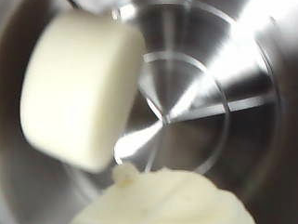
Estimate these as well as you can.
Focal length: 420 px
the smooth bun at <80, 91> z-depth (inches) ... 6.1
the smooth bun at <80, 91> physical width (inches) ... 1.7
